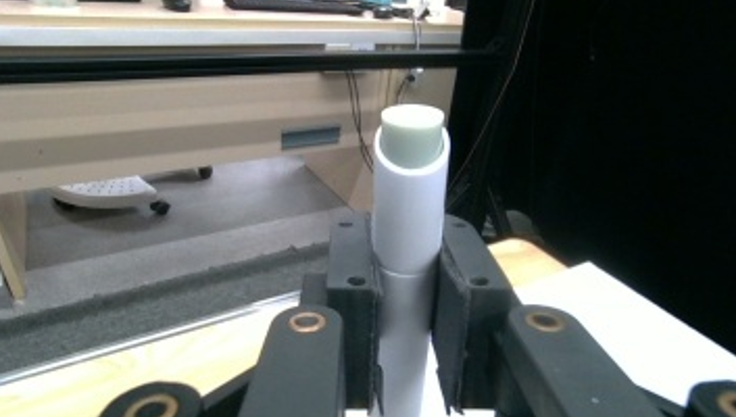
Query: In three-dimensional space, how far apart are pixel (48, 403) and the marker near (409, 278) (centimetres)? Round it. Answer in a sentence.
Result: It comes to 37 cm.
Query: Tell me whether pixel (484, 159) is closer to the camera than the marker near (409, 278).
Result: No
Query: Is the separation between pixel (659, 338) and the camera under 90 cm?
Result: Yes
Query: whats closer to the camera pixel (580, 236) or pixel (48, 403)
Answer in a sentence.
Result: I'd say pixel (48, 403).
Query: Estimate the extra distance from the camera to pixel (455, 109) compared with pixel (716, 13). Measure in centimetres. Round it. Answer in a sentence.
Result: The gap is 37 cm.
